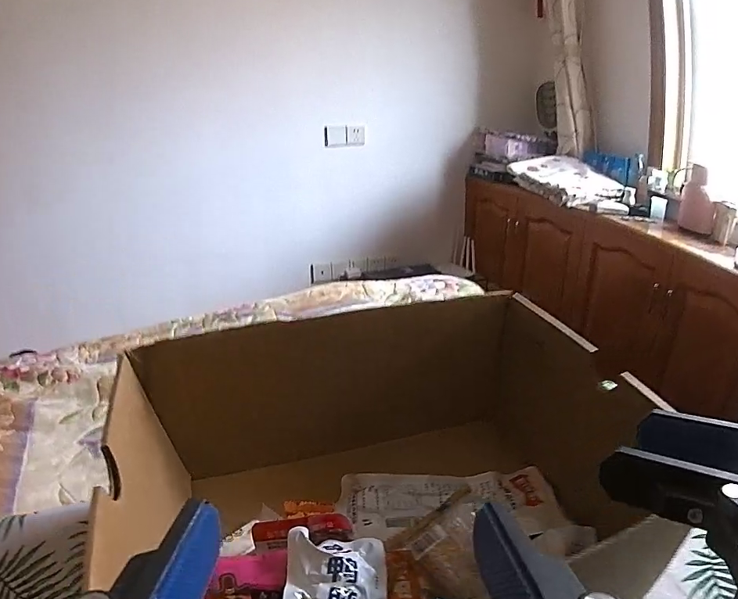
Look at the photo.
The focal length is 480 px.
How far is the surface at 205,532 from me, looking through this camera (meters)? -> 0.098 meters
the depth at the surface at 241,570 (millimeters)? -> 229 millimeters
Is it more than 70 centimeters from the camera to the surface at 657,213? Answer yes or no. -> yes
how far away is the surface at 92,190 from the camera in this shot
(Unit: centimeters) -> 161.9 centimeters
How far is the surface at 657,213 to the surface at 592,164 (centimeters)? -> 39.2 centimeters
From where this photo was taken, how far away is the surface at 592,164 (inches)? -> 70.3 inches
